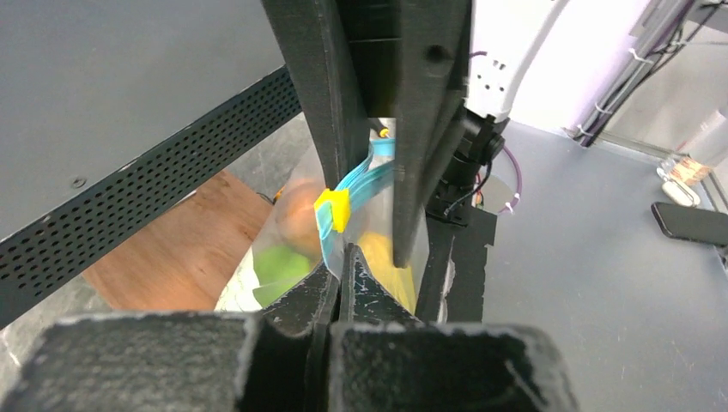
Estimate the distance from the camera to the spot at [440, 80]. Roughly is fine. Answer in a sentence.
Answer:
It's 12 cm away.
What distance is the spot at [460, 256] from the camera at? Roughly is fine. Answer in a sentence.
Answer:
It's 53 cm away.
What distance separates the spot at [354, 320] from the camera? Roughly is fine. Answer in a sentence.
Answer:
It's 8 cm away.
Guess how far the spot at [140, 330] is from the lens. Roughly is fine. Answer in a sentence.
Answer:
The spot at [140, 330] sits about 3 cm away.
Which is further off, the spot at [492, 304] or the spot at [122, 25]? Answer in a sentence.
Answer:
The spot at [492, 304] is the farther one.
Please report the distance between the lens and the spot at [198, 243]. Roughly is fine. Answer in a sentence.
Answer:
It's about 46 cm away.
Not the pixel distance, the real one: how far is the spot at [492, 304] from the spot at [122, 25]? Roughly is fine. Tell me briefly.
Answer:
approx 47 cm
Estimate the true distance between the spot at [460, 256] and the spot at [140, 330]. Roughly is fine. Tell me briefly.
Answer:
~52 cm
